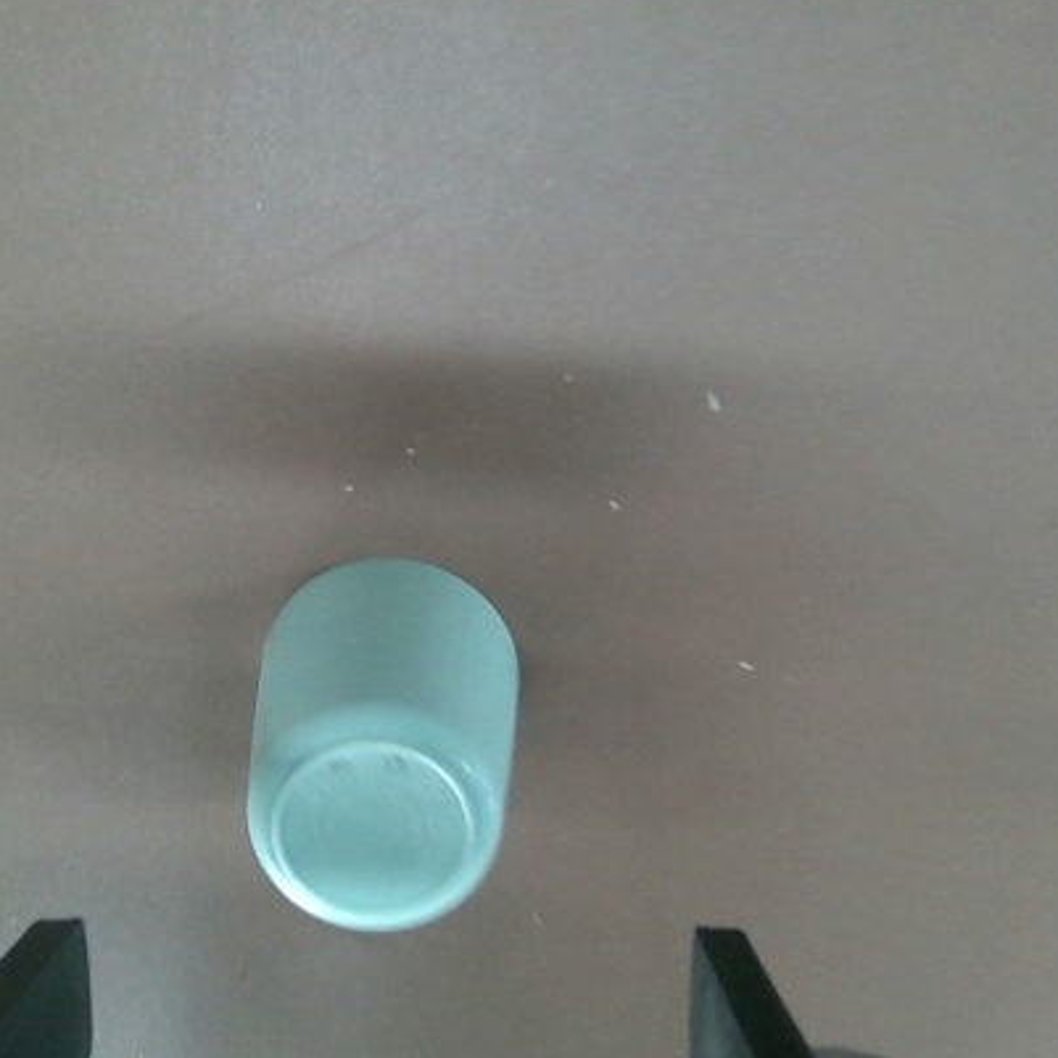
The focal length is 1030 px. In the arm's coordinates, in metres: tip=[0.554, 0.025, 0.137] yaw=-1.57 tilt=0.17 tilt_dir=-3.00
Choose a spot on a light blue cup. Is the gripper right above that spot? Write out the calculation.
Light blue cup: at (383, 745)
Where the gripper would land: (408, 782)
Gap right in the image ≈ -0.005 m
Gap up in the image ≈ 0.009 m
Image right, in the arm's axes = (cos(yaw), sin(yaw)) = (cos(-1.57), sin(-1.57)) = (0.001, -1.000)
Image up, in the arm's axes = (-sin(yaw), cos(yaw)) = (1.000, 0.001)
Move = gap right * image right + gap up * image up = -0.005 * (0.001, -1.000) + 0.009 * (1.000, 0.001) = (0.009, 0.005) m
Goal = tip + move = (0.554, 0.025) + (0.009, 0.005) = (0.563, 0.030) m
Distance to move = sqrt(0.009^2 + 0.005^2) = 0.010 m
Lined up (within 0.02 m)? 0.010 < 0.02, so yes
